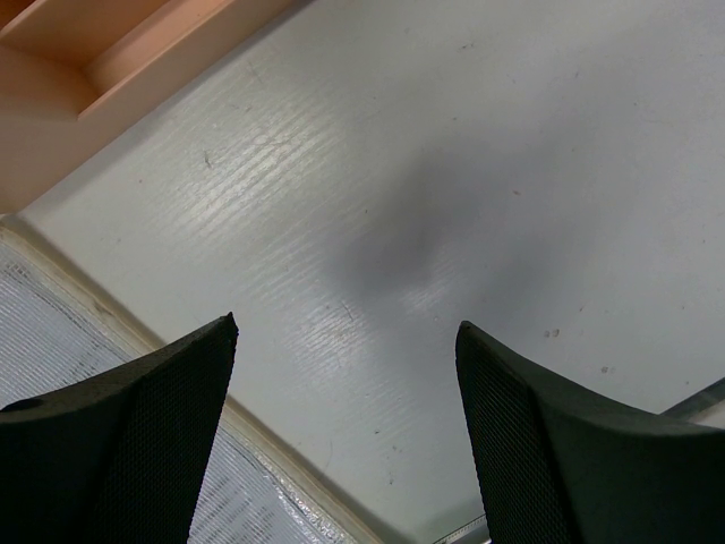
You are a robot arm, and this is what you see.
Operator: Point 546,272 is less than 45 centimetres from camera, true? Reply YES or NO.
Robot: YES
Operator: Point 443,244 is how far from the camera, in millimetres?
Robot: 241 millimetres
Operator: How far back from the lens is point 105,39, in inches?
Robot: 7.8 inches
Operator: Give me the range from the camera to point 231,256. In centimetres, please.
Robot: 24.3 centimetres
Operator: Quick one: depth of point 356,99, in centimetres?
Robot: 22.4 centimetres
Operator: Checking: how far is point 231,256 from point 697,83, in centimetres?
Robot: 25.6 centimetres
